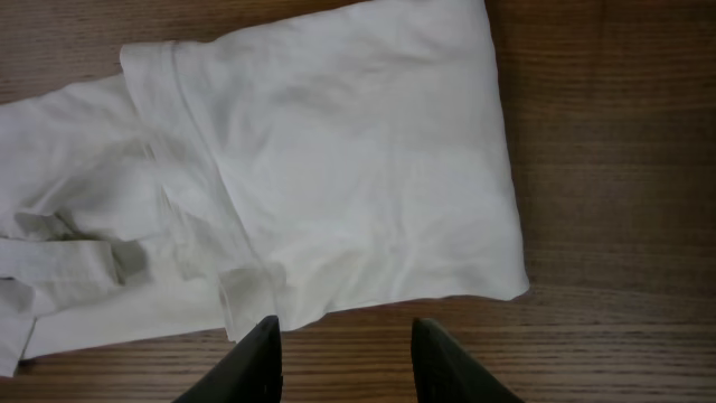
Query: gripper pushed 80 mm where it points... still short of the white cloth @ (280, 167)?
Result: Yes
Query: left or right of the jaws: the white cloth @ (280, 167)
Result: left
Query: For the white cloth @ (280, 167), give the up-or-down offset from the gripper's boresight in the wrist image. I need it in millimetres.
Result: 3 up
